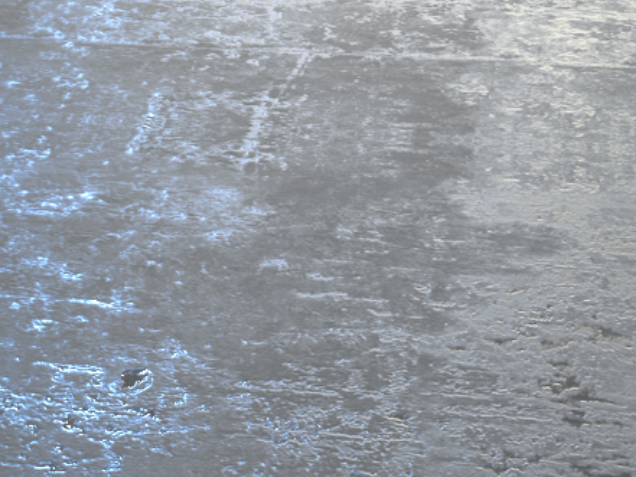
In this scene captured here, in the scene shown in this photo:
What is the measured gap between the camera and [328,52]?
3.18 metres

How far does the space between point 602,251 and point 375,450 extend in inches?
27.3

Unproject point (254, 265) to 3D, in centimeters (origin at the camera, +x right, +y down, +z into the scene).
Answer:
(-13, 5, 251)

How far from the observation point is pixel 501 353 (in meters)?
2.30

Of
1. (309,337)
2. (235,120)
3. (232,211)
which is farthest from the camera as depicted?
(235,120)

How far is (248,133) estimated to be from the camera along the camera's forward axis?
2.89 m

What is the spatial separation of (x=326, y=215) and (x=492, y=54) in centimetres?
77

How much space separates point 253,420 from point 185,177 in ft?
2.46

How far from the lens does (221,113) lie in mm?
2965

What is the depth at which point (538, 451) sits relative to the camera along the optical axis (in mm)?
2109

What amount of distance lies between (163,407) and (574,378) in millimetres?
717

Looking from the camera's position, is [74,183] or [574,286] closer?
[574,286]

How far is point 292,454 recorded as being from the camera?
6.95ft

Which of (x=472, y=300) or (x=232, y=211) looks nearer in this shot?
(x=472, y=300)

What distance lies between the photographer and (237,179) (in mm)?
2752

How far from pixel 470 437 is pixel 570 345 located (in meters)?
0.30

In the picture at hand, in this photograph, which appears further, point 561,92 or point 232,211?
point 561,92

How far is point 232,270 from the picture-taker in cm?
251

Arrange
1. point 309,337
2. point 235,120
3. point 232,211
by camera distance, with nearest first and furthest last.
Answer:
point 309,337, point 232,211, point 235,120

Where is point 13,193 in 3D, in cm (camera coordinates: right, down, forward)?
(-65, -10, 273)

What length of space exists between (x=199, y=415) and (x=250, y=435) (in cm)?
10

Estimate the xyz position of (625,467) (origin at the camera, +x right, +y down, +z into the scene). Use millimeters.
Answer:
(495, 369, 2078)

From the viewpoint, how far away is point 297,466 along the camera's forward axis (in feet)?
6.88
